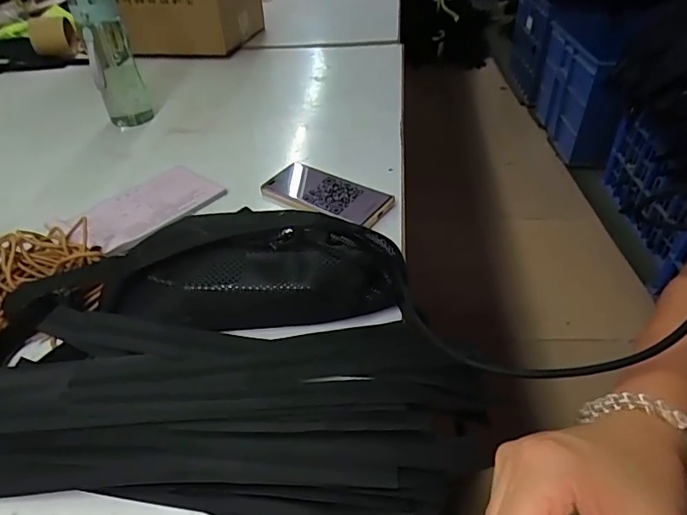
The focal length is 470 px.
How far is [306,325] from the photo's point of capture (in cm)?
44.3

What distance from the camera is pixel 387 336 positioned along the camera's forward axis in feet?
1.426

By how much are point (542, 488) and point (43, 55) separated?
123.1 centimetres

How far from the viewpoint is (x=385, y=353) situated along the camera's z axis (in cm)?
41.9

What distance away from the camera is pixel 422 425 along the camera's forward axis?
1.185 feet

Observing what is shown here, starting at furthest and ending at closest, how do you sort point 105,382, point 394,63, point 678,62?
point 678,62 → point 394,63 → point 105,382

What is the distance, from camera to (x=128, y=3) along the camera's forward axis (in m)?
0.950

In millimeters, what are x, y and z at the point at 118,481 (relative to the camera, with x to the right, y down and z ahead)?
(-159, 159, 331)

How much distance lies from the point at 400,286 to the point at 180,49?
3.073 ft

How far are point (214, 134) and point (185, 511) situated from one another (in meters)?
0.626

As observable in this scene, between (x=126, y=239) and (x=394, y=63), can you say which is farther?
(x=394, y=63)

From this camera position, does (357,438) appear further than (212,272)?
No

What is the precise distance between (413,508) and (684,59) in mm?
1323

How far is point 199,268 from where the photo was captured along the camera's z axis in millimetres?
445

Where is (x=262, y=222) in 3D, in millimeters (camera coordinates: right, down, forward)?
(-90, -39, 522)

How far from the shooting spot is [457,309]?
79.99 inches

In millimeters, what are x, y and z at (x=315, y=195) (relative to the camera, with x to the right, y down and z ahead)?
(-36, -77, 594)

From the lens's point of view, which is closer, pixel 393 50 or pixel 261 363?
pixel 261 363

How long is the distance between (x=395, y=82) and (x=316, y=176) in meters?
0.521

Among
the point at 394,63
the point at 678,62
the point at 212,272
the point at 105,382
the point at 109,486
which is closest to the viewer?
the point at 109,486

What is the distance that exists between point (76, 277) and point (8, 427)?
0.160 metres

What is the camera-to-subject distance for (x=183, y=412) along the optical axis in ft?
1.207

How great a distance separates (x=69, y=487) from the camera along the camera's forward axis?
33.1 centimetres
